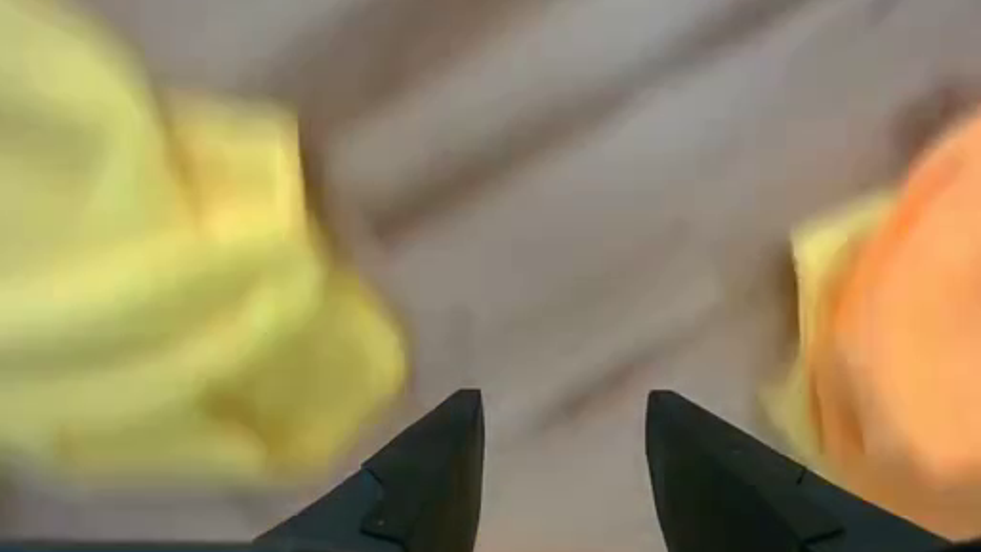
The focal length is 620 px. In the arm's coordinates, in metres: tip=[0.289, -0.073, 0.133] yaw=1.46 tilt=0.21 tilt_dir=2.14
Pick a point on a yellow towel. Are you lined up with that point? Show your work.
Yellow towel: pixel (149, 340)
Spot straight below the gripper: (483, 285)
Offset right in the image ≈ -0.115 m
Offset up in the image ≈ -0.009 m
Image right, in the arm's axes = (cos(yaw), sin(yaw)) = (cos(1.46), sin(1.46)) = (0.111, 0.994)
Image up, in the arm's axes = (-sin(yaw), cos(yaw)) = (-0.994, 0.111)
Move = offset right × image right + offset up × image up = -0.115 × (0.111, 0.994) + (-0.009) × (-0.994, 0.111) = (-0.004, -0.115) m
Target = tip + move = (0.289, -0.073) + (-0.004, -0.115) = (0.285, -0.188) m
Distance to move = √((-0.004)² + (-0.115)²) = 0.115 m
Lined up (within 0.02 m)? 0.115 ≥ 0.02, so no
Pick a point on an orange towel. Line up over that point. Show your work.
Orange towel: pixel (966, 350)
Spot straight below the gripper: (483, 285)
Offset right in the image ≈ 0.158 m
Offset up in the image ≈ -0.015 m
Image right, in the arm's axes = (cos(yaw), sin(yaw)) = (cos(1.46), sin(1.46)) = (0.111, 0.994)
Image up, in the arm's axes = (-sin(yaw), cos(yaw)) = (-0.994, 0.111)
Move = offset right × image right + offset up × image up = 0.158 × (0.111, 0.994) + (-0.015) × (-0.994, 0.111) = (0.032, 0.155) m
Target = tip + move = (0.289, -0.073) + (0.032, 0.155) = (0.321, 0.082) m
Distance to move = √(0.032² + 0.155²) = 0.158 m
Lined up already (within 0.02 m)? 0.158 ≥ 0.02, so no
